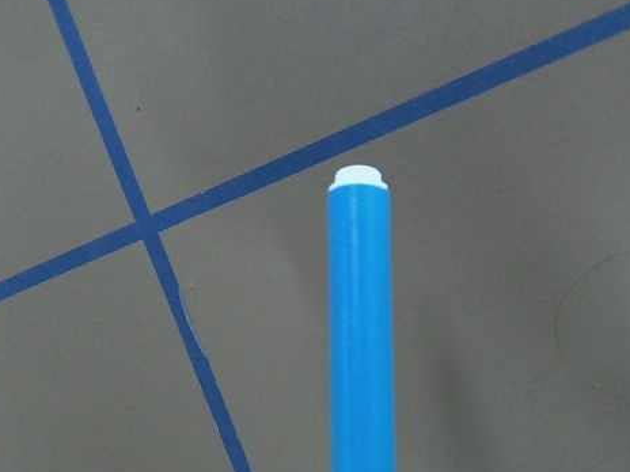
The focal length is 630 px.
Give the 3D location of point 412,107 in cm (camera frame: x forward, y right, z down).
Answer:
(29.0, 4.4, -5.9)

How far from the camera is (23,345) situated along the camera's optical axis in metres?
0.36

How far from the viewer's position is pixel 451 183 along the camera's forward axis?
0.29 meters

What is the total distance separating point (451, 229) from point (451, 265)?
0.02m

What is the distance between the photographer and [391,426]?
0.15 m

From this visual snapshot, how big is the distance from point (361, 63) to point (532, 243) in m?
0.11

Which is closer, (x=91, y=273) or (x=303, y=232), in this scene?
(x=303, y=232)

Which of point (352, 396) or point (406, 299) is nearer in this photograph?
point (352, 396)

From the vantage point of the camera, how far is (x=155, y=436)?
1.120ft

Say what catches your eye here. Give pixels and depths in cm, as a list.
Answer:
- blue pen (360, 385): 14.3 cm

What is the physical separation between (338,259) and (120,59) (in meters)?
0.23

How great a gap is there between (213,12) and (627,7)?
0.18 metres

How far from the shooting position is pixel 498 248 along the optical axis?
287 mm

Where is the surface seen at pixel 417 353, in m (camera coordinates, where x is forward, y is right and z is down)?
(0.300, 0.049, 0.057)

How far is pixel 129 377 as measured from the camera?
34.2 centimetres

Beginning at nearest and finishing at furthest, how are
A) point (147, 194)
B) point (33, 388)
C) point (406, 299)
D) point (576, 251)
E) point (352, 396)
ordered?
point (352, 396) → point (576, 251) → point (406, 299) → point (147, 194) → point (33, 388)

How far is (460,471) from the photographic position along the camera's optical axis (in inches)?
11.84

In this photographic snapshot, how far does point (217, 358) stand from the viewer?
1.074 ft
